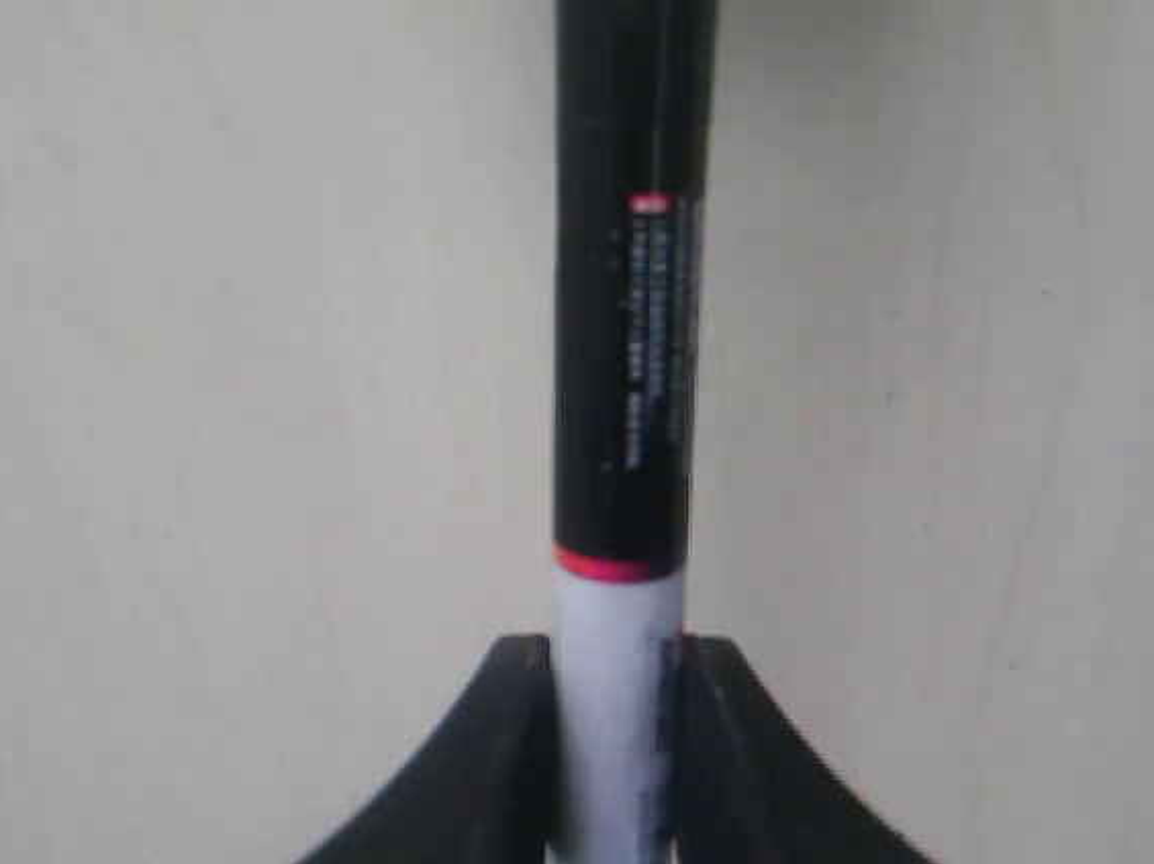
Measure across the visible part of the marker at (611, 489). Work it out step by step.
Actual size ≈ 1.3 cm
Opposite edges: (555, 489), (689, 490)
Apparent size = sqrt((689 - 555)^2 + (490 - 489)^2) = 134 px
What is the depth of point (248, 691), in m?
0.208
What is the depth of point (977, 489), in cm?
15.0
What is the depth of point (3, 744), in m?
0.237
